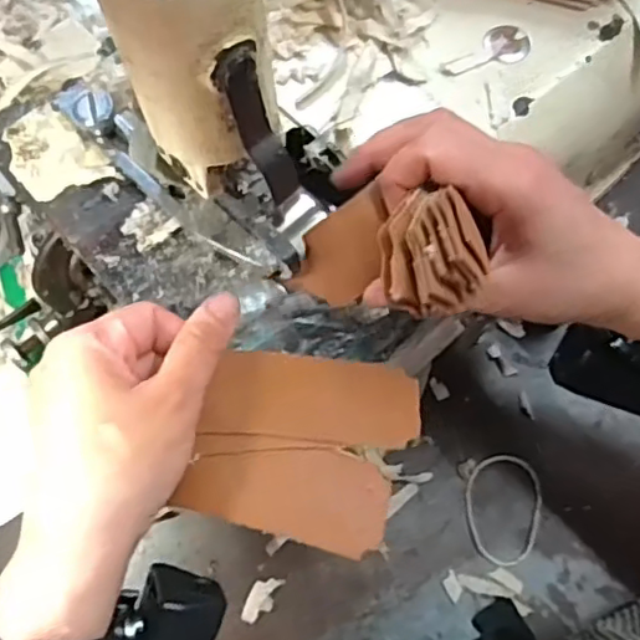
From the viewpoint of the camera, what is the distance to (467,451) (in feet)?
1.481

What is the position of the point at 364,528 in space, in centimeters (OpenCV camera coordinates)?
(1.7, 8.1, 29.0)

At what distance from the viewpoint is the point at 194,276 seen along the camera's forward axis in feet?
1.108

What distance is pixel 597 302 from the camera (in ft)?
1.024

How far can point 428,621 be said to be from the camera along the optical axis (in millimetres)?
423

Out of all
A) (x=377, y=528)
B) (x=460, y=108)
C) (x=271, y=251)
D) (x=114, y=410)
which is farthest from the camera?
(x=460, y=108)

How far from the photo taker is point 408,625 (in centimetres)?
42.3

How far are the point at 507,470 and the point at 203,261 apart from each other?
0.231 meters

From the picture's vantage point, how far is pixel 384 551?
437mm

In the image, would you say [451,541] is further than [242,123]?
Yes

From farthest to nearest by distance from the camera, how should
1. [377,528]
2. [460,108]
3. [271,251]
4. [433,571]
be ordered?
[433,571]
[460,108]
[271,251]
[377,528]

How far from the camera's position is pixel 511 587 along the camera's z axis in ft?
1.397

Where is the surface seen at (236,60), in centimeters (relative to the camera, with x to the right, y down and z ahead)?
(-2.5, -7.9, 21.7)

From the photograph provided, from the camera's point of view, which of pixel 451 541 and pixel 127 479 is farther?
pixel 451 541

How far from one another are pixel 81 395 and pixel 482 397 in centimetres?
27.1

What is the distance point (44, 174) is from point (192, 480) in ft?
0.583

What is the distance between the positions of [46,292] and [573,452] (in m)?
0.325

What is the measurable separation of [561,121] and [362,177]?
12.5cm

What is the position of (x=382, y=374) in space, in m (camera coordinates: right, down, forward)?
(0.027, 0.023, 0.316)

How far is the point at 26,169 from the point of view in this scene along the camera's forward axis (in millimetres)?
360

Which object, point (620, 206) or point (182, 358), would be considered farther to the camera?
point (620, 206)

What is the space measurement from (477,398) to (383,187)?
7.73 inches

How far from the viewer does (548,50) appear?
1.247 feet
